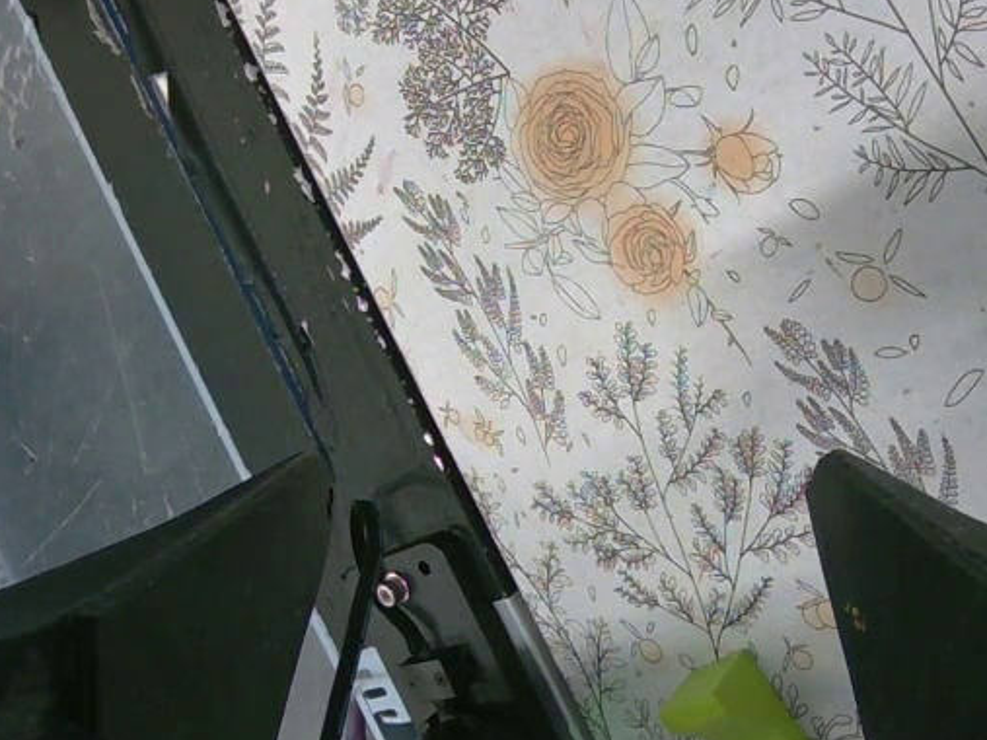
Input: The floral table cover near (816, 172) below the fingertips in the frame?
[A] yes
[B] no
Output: B
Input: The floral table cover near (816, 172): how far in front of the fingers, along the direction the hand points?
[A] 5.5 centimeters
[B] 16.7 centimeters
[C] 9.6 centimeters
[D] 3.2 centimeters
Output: C
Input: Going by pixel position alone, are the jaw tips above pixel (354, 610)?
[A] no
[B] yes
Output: B
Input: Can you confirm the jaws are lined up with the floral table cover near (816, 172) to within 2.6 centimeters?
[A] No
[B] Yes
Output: A
